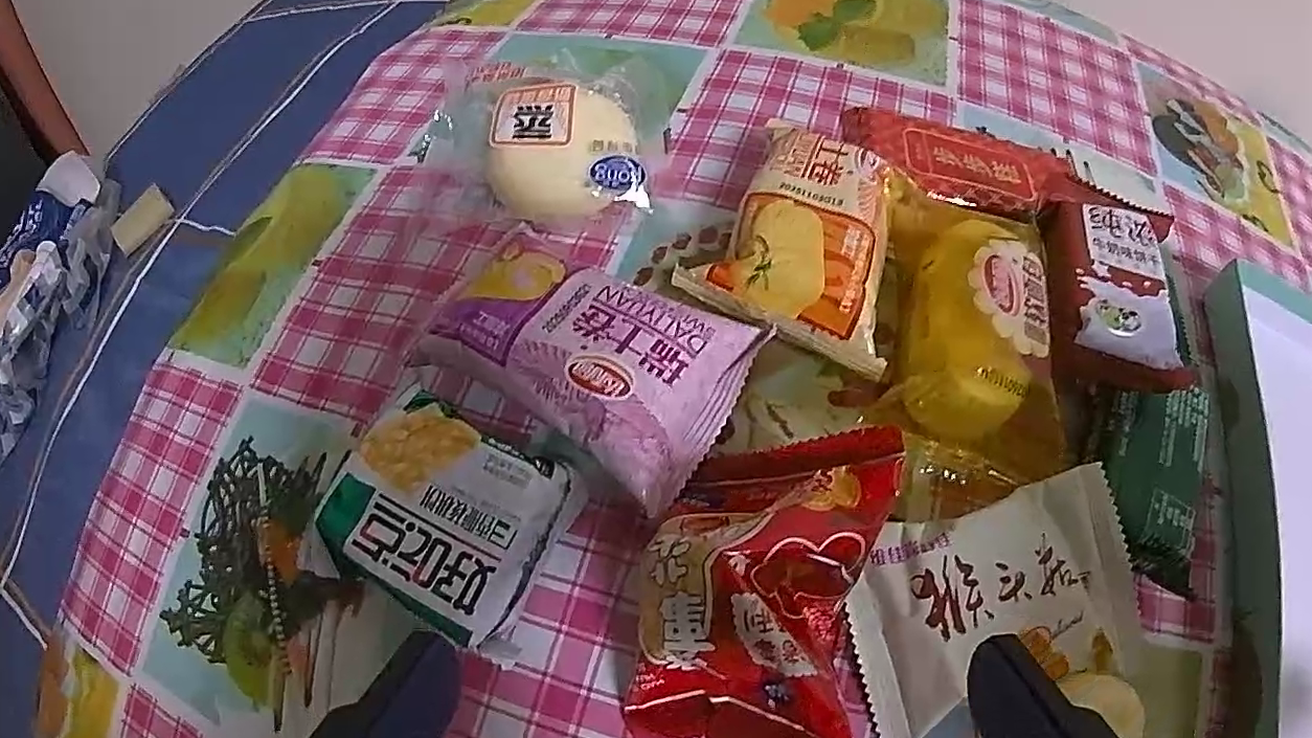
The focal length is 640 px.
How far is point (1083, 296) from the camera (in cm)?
17.0
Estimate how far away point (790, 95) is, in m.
0.268
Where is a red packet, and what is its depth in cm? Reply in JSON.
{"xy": [749, 571], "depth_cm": 12.9}
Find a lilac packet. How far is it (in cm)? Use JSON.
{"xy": [620, 367], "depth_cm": 16.7}
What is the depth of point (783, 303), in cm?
18.4
